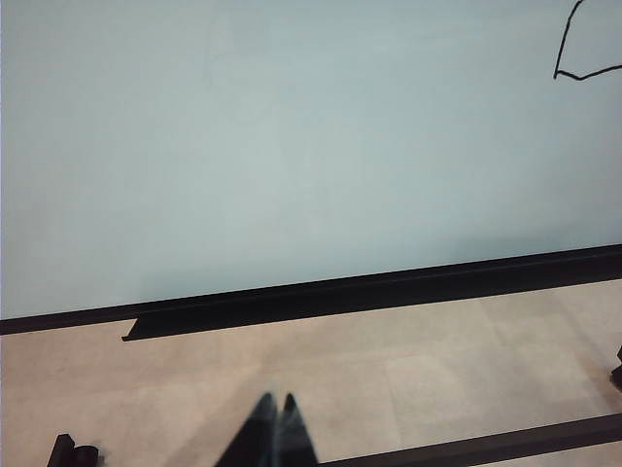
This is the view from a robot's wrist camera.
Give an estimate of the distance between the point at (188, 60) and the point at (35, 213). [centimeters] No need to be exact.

23 centimeters.

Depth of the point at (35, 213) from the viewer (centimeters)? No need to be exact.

45 centimeters.

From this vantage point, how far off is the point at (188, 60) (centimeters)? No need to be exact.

37 centimeters.

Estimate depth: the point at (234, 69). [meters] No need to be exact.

0.38 meters.

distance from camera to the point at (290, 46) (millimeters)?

372 millimeters.

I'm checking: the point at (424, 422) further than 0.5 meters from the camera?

No.

